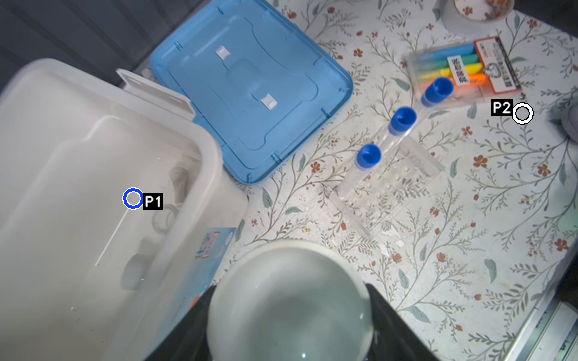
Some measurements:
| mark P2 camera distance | 30.1 centimetres |
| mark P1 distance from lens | 33.9 centimetres |
